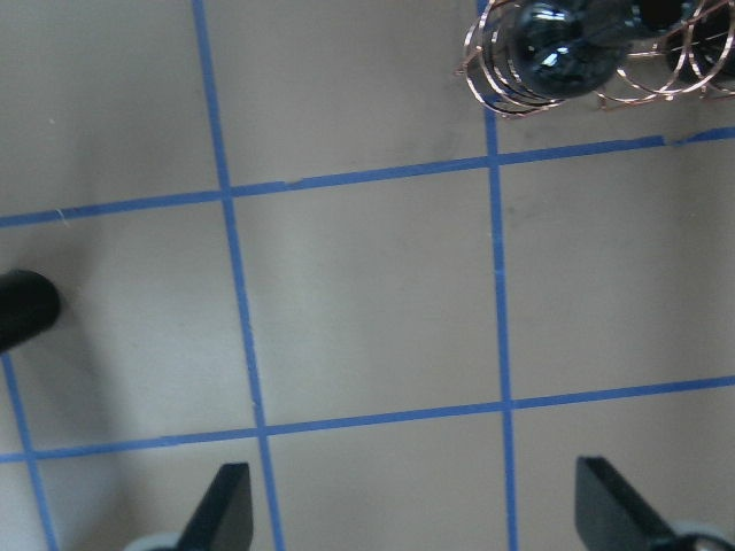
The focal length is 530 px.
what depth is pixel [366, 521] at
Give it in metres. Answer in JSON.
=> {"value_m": 0.555}
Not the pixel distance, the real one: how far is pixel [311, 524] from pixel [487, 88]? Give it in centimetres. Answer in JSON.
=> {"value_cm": 46.0}
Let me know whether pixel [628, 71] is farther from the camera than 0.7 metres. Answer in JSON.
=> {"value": false}
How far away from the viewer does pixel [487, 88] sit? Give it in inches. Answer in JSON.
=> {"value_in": 18.1}
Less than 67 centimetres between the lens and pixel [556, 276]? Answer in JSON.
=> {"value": true}
